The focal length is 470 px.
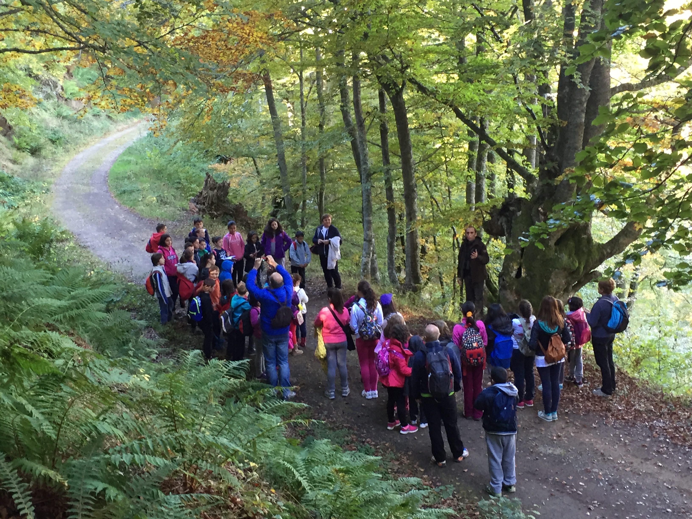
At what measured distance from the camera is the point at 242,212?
20.8 m

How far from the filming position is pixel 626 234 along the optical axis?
32.0 ft

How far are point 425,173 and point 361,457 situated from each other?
1286 cm

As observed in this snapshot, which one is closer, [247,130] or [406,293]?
[406,293]

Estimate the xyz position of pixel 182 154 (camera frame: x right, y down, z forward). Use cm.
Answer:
(-986, -637, 2816)

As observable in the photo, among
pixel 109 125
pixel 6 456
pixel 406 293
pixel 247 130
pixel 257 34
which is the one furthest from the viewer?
pixel 109 125

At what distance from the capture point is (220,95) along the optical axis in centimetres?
1273

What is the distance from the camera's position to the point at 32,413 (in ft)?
9.66

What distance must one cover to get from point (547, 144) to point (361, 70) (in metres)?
4.48

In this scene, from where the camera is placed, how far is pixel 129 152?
3119 cm

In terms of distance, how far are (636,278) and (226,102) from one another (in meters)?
16.6

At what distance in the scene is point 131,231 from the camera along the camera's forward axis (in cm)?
1831

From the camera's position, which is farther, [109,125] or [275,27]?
[109,125]

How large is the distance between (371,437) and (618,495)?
3.39 metres

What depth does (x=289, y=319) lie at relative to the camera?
7254 millimetres

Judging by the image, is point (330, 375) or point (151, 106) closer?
point (330, 375)

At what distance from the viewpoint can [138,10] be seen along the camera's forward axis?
12.4 metres

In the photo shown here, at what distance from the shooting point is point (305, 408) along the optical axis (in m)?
7.55

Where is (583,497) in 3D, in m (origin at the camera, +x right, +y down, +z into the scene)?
(3.12, 3.12, 6.11)

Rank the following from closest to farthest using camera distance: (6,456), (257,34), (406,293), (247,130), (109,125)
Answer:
(6,456), (257,34), (406,293), (247,130), (109,125)

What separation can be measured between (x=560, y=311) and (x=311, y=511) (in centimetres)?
530

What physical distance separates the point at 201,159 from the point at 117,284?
1804cm

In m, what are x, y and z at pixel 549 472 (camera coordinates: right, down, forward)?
(2.89, 3.02, 6.61)
